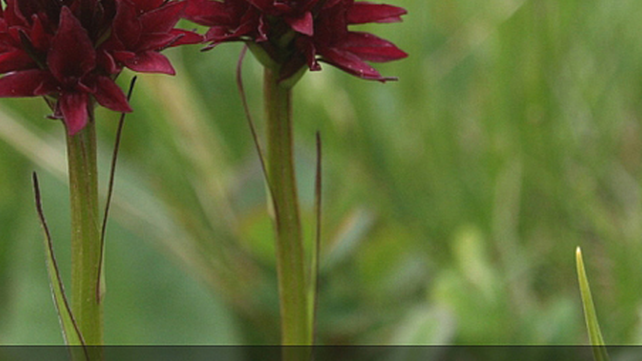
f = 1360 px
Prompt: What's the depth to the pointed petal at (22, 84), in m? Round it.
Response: It's 0.11 metres away.

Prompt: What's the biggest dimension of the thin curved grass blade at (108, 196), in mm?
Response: That's around 19 millimetres.

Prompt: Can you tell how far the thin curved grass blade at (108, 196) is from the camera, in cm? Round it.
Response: About 12 centimetres from the camera.

